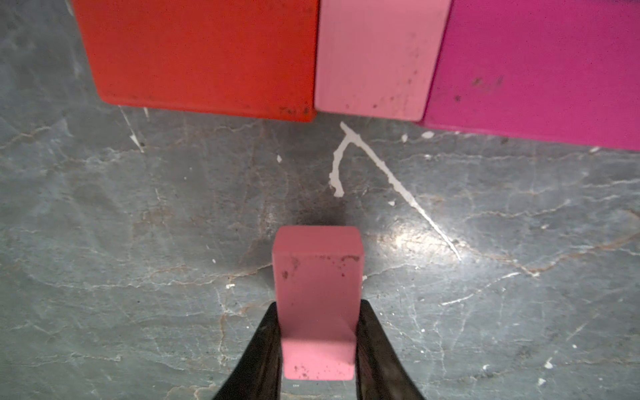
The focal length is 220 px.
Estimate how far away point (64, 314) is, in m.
0.12
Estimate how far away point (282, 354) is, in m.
0.08
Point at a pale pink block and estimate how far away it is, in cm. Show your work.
Pixel: (378, 38)
Edge pixels: (317, 50), (436, 60)
Apparent size = sqrt((436 - 317)**2 + (60 - 50)**2) = 119 px
Physical size ~ 2.8 cm
Distance = focal length * physical size / apparent size = 220 * 2.8 / 119 = 5.2 cm
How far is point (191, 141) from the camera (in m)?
0.08
